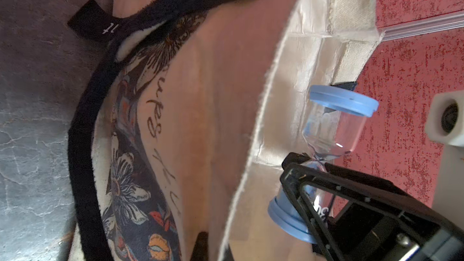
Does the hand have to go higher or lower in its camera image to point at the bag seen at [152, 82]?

up

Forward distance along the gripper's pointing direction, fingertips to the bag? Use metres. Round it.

0.06 m

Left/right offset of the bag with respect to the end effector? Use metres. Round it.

left by 0.04 m

